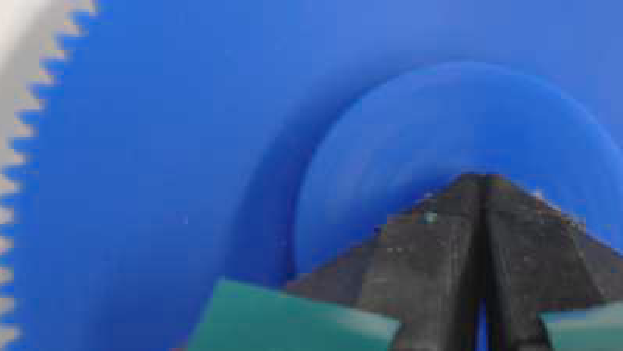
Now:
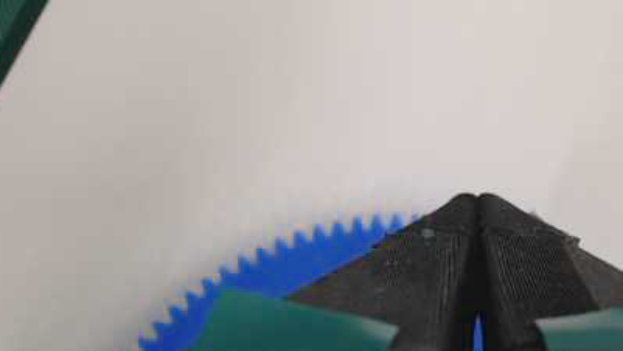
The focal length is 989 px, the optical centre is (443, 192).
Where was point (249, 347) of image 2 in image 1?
on the gripper
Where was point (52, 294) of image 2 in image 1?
out of view
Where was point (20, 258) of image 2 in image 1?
out of view
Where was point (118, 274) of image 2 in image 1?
out of view
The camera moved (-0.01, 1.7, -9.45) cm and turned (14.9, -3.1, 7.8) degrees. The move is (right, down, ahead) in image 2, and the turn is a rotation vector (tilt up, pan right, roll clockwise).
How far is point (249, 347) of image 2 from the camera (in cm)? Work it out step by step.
In image 1: it moves with the camera, so can't triangulate
Estimated depth ≈ 8.2 cm
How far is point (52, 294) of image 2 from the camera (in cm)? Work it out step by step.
In image 1: out of view, so can't triangulate
Estimated depth ≈ 22.3 cm
